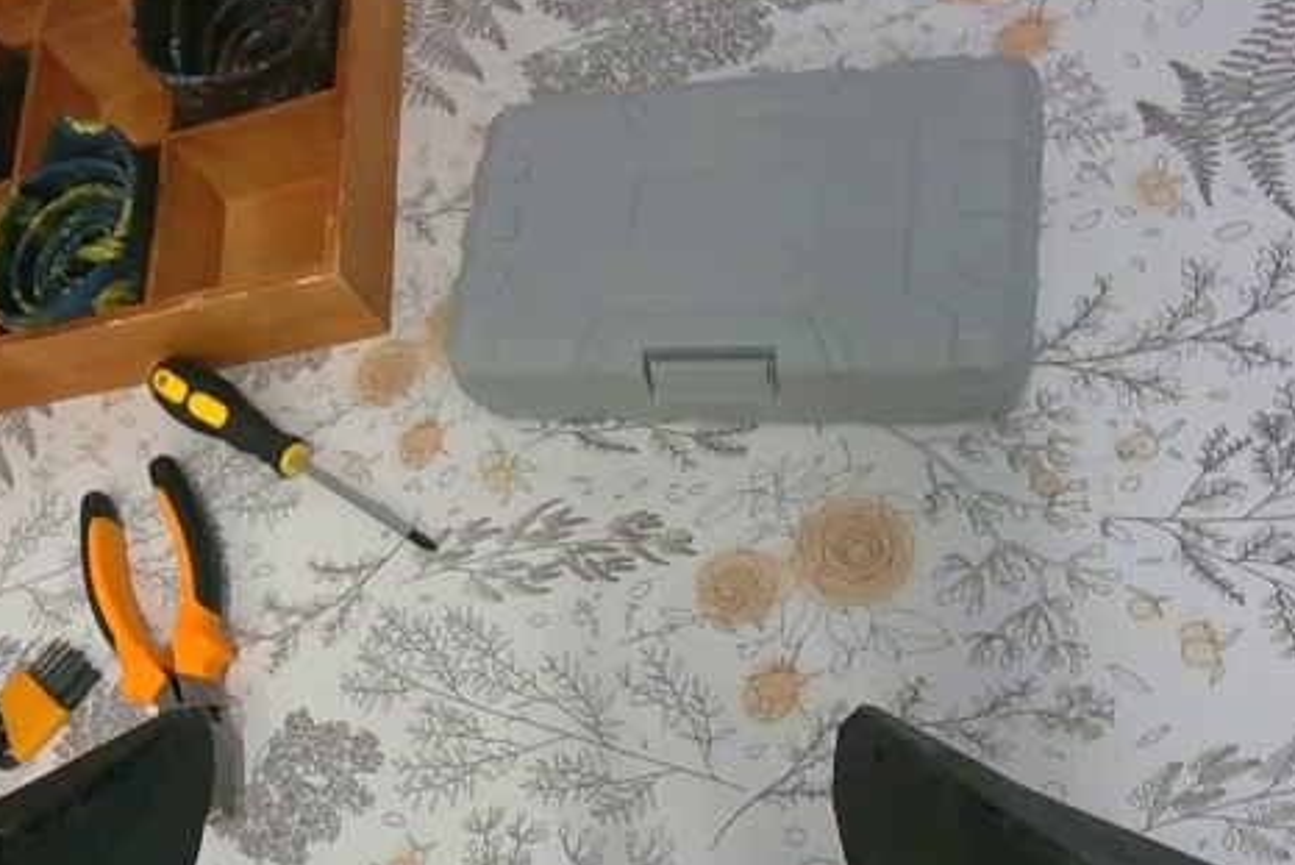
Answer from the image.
- the case at (751, 237) real-world length: 19.5 cm
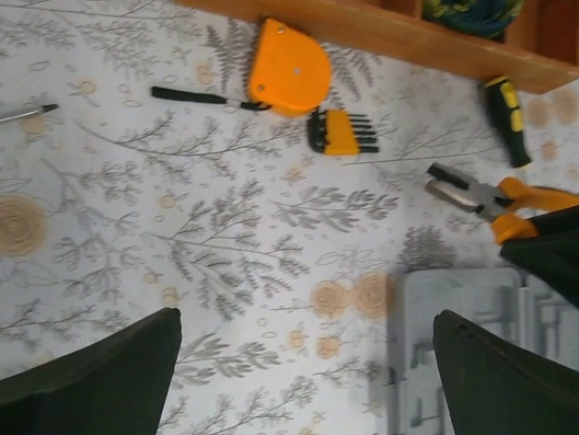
- the black-and-yellow screwdriver at (506, 116) real-world length: 8.2 cm
